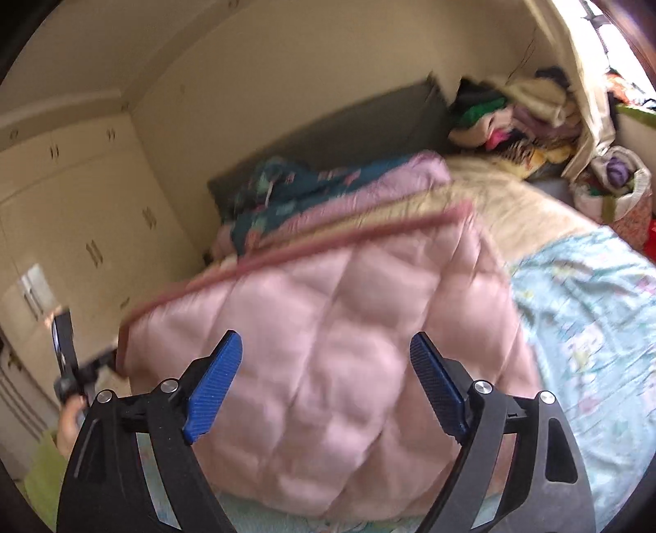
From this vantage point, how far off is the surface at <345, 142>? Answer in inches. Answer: ~66.8 inches
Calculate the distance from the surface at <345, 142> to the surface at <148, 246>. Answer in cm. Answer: ~213.3 centimeters
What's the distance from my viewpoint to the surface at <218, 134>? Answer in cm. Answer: ~200.8 centimeters
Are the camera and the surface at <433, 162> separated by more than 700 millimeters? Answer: yes
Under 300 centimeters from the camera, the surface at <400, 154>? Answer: yes
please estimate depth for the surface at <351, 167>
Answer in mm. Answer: ~1733 millimeters
